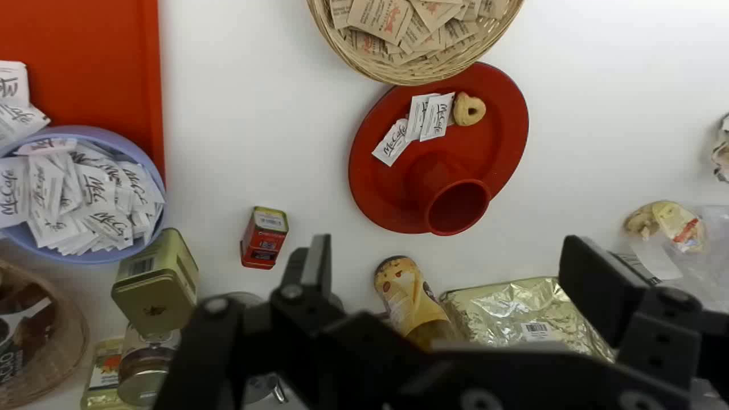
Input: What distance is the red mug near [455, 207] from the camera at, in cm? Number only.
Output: 58.4
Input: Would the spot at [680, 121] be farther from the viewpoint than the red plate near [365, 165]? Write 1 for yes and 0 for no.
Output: 1
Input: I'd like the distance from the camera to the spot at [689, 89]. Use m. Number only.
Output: 0.642
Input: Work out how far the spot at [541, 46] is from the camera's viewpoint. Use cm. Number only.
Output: 53.7
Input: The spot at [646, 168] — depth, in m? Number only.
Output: 0.723
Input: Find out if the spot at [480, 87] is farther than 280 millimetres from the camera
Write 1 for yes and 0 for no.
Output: 1
